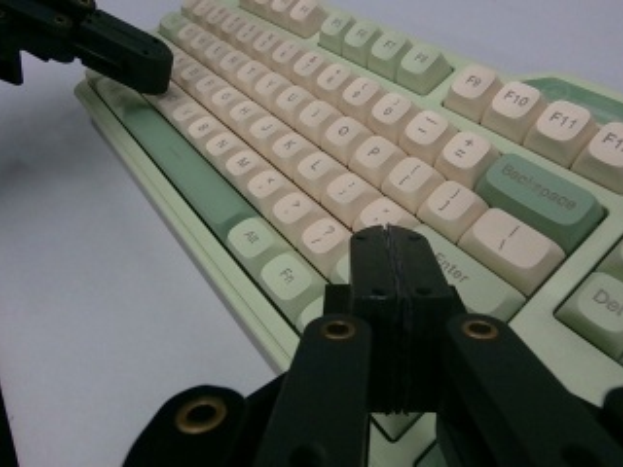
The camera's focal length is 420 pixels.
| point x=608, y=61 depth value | 19.3 cm |
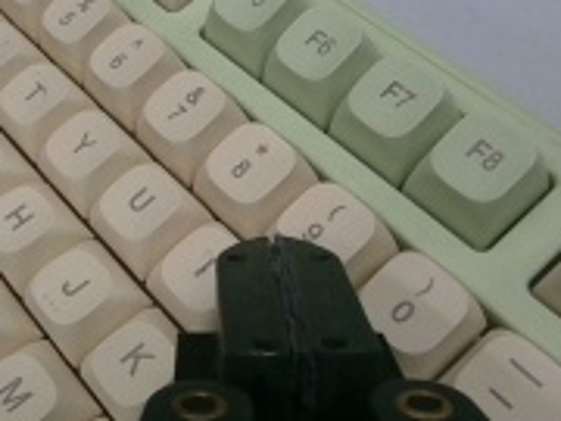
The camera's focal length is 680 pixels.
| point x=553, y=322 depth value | 10.9 cm |
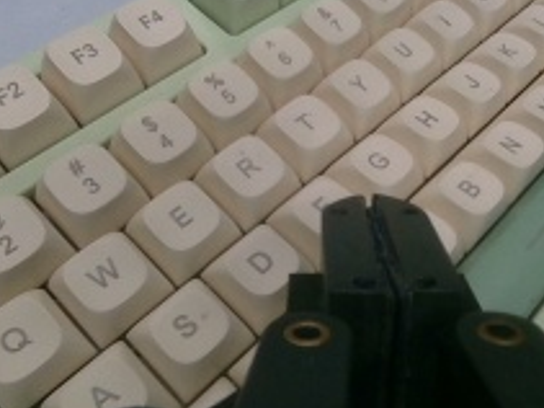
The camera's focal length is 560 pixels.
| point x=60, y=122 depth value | 13.0 cm |
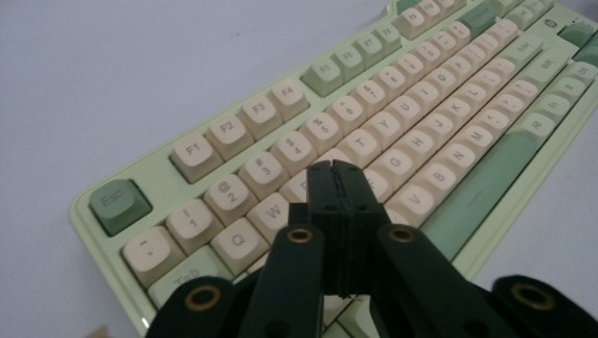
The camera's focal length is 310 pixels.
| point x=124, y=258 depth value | 12.0 cm |
